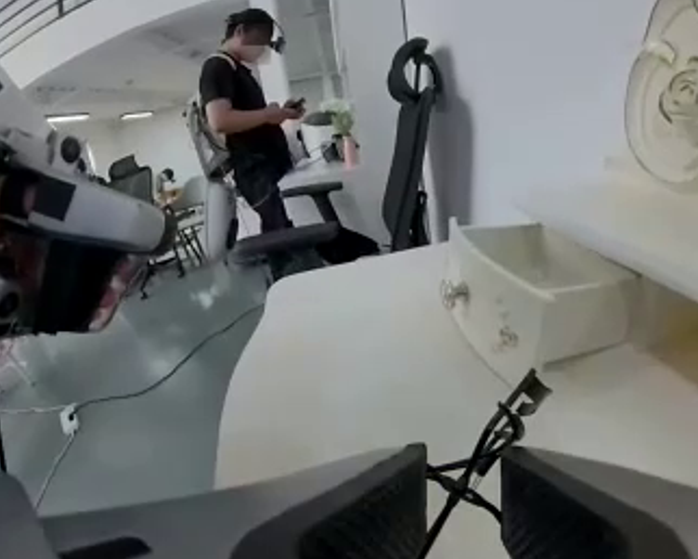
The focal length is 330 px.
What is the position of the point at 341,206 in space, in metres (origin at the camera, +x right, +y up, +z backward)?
(-0.039, 0.310, -1.431)

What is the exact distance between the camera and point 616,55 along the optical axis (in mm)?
253

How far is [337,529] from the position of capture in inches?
2.58

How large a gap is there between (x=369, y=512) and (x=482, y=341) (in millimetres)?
175

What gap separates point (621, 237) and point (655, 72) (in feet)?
0.625

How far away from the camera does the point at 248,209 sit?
1773mm

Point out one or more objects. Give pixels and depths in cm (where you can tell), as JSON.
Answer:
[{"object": "thin curler", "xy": [516, 397]}, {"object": "person", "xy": [239, 74], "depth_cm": 153.4}, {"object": "open drawer", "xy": [536, 295], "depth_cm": 16.1}]

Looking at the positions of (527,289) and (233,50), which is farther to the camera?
(233,50)

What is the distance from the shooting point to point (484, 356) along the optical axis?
222 millimetres

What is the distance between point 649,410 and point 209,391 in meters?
1.738

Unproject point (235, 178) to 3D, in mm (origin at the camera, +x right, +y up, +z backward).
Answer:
(-587, 499, -1690)

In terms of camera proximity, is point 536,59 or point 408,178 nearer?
point 536,59

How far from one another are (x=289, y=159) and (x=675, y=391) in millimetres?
1812

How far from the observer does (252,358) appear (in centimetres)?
31.2

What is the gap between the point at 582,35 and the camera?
0.989 feet

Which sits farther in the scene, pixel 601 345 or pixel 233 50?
pixel 233 50

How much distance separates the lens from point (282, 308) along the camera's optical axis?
0.385m

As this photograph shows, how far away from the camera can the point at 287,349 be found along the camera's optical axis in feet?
1.019
